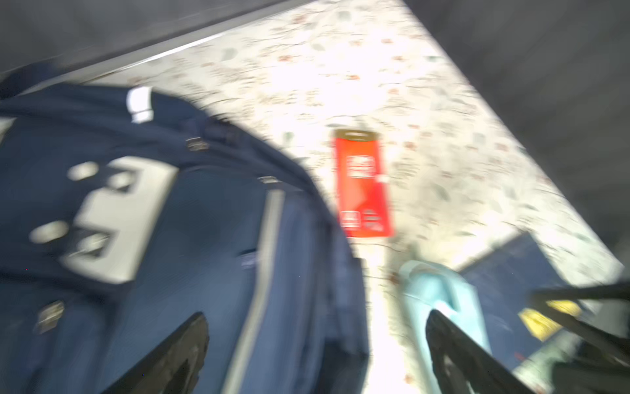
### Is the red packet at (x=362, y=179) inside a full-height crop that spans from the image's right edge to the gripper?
yes

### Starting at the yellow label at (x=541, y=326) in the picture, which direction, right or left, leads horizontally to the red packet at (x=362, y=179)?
left

